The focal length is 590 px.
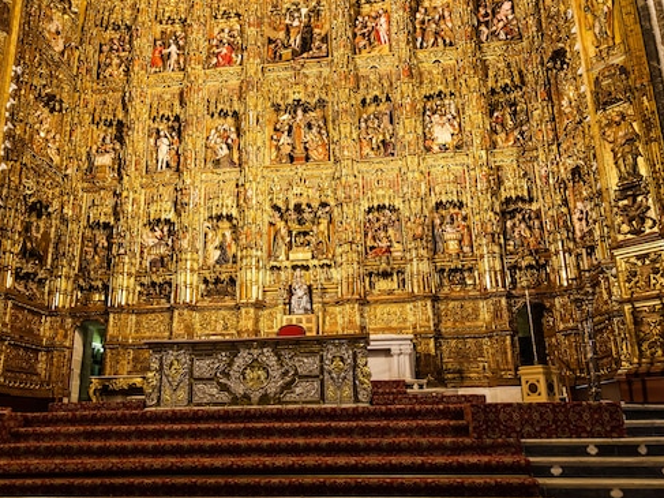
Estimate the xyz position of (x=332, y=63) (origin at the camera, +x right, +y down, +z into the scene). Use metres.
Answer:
(-0.01, -4.59, 14.47)

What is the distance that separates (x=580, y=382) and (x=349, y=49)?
29.8 feet

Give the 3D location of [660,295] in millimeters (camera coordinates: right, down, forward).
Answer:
(4785, 675, 8856)

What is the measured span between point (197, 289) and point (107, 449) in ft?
25.0

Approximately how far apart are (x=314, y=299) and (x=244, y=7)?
26.1 ft

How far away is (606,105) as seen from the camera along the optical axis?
32.7ft

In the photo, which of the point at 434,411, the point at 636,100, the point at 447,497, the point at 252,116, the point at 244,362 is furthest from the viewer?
the point at 252,116

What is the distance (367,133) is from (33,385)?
365 inches

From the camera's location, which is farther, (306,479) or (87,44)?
(87,44)

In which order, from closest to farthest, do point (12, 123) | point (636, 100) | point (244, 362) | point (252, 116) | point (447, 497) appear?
point (447, 497) < point (244, 362) < point (636, 100) < point (12, 123) < point (252, 116)

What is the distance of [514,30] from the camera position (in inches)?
559

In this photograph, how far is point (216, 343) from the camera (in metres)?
8.14

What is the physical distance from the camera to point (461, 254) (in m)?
13.1

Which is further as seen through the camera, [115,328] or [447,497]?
[115,328]

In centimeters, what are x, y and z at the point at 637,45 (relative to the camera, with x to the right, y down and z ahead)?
(493, -329, 975)

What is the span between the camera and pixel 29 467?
216 inches

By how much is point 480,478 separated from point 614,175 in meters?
6.44

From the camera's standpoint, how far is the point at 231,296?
13.4 m

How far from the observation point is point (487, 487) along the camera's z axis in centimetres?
494

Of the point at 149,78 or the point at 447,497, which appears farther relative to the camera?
the point at 149,78

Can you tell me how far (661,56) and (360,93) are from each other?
6.63m

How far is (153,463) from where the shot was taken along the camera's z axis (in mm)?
5432

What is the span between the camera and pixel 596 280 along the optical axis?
35.8 feet
